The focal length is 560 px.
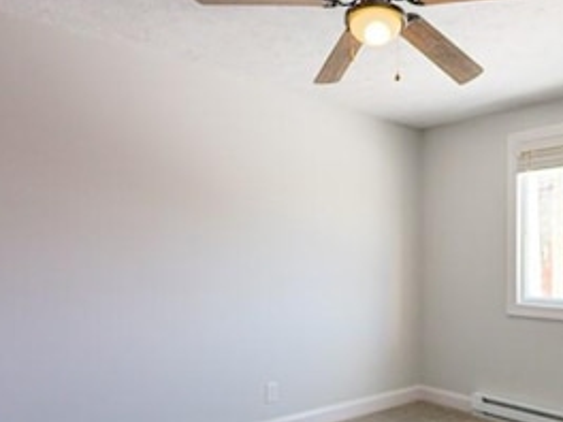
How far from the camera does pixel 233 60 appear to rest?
11.4 feet

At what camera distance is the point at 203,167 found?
11.8 ft

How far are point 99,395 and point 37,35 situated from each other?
189cm

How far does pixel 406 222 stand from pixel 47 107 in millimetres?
2780

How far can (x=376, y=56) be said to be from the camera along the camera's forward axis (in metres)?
3.20

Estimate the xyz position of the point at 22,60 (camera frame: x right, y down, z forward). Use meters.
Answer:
(-1.23, -0.73, 3.07)

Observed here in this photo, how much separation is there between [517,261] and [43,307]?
3.05 m

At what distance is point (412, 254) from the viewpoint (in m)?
4.69

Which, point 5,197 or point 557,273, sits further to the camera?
point 557,273

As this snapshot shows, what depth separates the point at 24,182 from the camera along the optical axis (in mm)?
3046

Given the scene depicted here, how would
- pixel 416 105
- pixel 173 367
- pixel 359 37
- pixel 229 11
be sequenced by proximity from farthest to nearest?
pixel 416 105 → pixel 173 367 → pixel 229 11 → pixel 359 37

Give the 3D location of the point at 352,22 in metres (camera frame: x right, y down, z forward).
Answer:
(0.28, -0.68, 2.06)

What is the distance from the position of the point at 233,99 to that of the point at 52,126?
3.55 ft

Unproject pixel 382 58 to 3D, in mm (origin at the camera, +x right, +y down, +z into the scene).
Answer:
(610, -873, 3226)

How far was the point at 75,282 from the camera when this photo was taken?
10.4ft

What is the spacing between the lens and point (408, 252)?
4664 millimetres

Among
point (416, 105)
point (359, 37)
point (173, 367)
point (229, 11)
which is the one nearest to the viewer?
point (359, 37)

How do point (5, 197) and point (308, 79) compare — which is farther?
point (308, 79)

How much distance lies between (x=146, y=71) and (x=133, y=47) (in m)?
0.14

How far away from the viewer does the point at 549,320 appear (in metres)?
3.67

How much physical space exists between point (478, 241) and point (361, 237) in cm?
93

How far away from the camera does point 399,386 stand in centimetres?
450

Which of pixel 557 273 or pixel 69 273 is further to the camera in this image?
pixel 557 273
